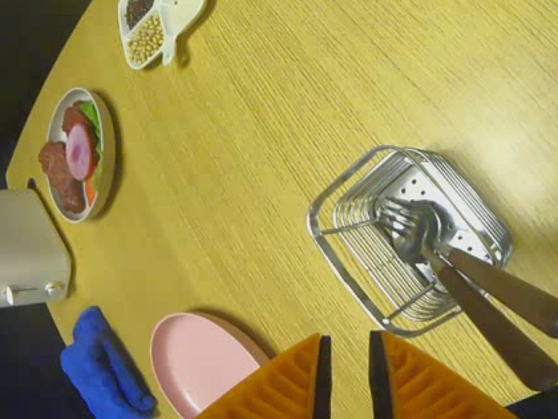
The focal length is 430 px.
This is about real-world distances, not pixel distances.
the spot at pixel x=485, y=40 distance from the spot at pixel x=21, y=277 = 0.675 meters
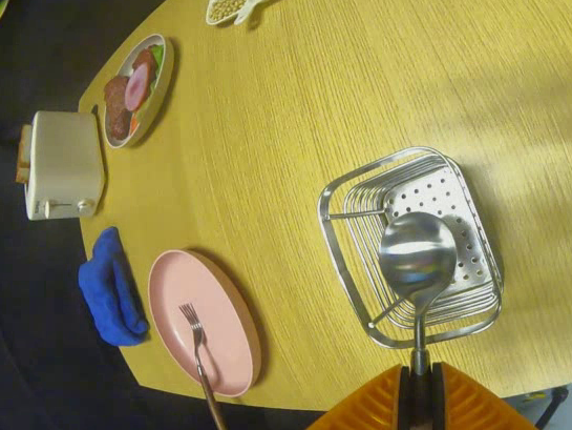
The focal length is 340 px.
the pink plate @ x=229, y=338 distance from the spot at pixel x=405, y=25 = 0.415 meters
